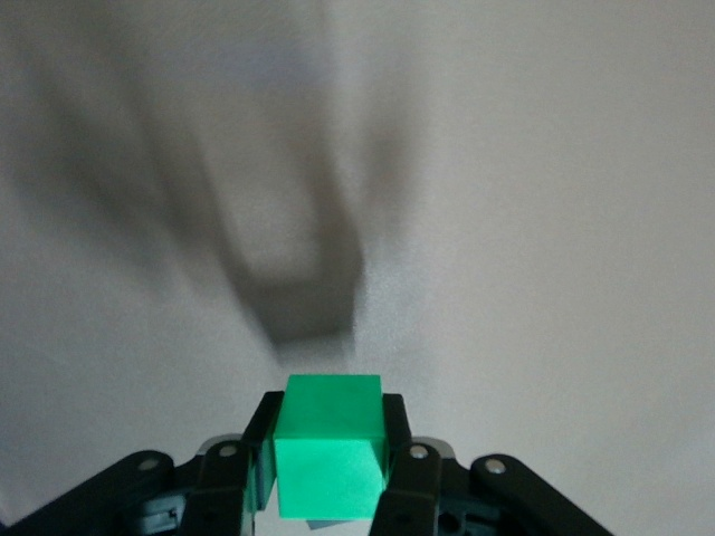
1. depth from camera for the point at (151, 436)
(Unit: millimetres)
203
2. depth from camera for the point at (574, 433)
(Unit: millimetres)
241
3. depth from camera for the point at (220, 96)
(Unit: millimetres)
132
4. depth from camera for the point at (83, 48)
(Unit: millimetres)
122
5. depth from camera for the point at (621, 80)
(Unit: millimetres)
142
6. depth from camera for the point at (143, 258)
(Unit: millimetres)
156
